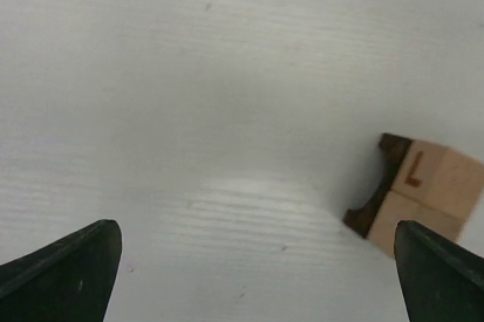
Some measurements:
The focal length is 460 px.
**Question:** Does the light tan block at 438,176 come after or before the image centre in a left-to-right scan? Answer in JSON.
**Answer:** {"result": "after"}

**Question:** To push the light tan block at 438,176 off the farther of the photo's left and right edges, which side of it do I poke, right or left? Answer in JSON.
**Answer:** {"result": "right"}

